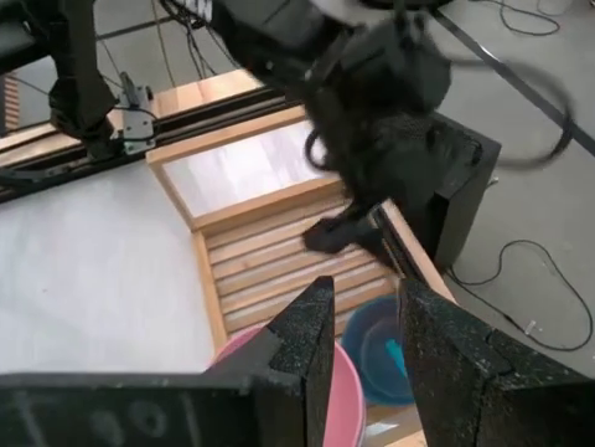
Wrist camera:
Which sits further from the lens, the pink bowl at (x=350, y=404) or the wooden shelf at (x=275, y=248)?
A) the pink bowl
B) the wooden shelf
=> B)
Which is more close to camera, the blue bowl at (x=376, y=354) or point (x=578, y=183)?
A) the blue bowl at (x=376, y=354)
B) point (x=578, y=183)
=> A)
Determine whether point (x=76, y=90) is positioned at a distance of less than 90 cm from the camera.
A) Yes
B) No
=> A)
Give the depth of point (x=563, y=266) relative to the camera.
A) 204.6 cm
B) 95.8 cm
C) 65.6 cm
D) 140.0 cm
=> D)
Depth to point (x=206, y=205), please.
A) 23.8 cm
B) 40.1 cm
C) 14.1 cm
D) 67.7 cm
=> D)
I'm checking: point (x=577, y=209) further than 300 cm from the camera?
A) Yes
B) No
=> B)
